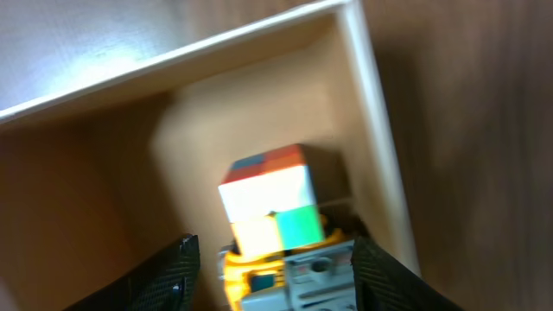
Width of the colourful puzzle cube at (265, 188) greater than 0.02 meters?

yep

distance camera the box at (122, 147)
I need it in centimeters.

roughly 21.0 centimeters

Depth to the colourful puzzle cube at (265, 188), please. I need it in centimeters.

roughly 16.7 centimeters

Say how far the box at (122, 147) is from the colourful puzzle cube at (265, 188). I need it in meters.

roughly 0.120 meters

